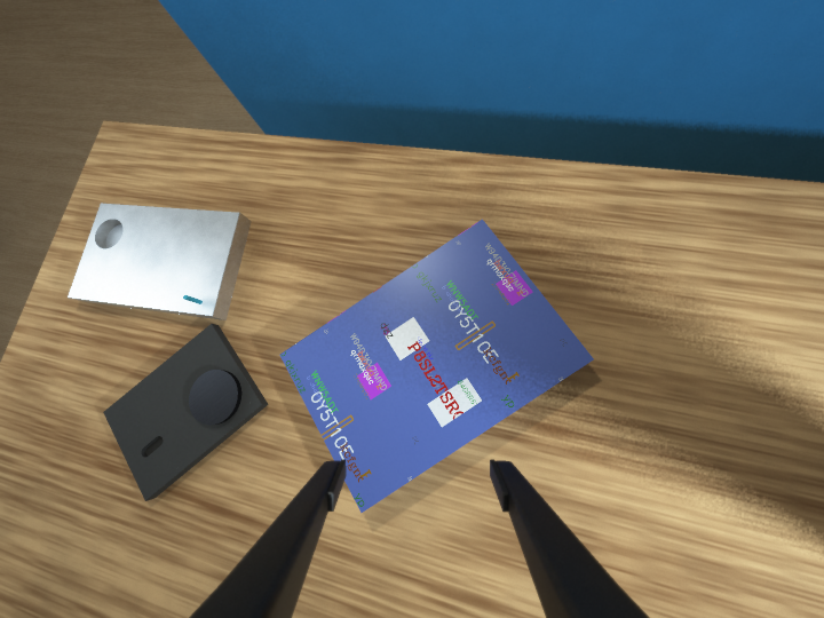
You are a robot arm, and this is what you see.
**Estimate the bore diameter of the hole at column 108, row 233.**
0.03 metres.

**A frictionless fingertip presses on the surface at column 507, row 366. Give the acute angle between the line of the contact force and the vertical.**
0 deg.

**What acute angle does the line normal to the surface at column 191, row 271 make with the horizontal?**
90 deg.

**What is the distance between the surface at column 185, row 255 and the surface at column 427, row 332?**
0.26 metres.

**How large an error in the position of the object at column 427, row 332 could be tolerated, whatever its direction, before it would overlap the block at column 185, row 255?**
0.08 metres.

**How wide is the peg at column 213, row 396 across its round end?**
0.05 metres.

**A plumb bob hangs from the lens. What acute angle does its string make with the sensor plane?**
74 deg.

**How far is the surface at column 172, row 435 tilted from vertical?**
90 deg.

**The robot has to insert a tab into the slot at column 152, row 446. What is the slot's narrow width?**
0.01 metres.

